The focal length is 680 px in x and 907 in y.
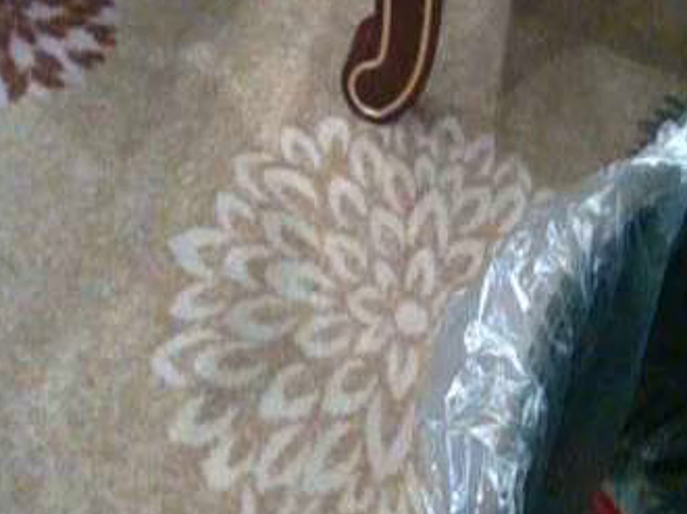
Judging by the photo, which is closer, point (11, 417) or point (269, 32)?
point (11, 417)

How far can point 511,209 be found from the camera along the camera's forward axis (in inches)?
27.80

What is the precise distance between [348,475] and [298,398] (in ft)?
0.224

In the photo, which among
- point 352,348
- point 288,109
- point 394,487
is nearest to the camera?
point 394,487

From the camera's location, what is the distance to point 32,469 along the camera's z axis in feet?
1.762

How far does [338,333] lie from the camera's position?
61.7 cm

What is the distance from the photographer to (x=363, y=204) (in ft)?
2.271

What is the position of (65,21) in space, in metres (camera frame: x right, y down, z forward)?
(-0.284, -0.183, 0.776)

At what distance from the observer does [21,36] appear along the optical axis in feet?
2.490

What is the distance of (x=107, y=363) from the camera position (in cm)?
58.6

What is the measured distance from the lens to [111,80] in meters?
0.741

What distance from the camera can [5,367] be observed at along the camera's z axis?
22.73 inches

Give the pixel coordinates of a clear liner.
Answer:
[615, 265]

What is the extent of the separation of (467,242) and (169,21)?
1.232 feet

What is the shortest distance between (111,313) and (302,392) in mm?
169

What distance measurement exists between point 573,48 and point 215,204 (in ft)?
1.567

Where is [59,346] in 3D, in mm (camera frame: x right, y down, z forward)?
(-227, 56, 590)

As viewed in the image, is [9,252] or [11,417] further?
[9,252]
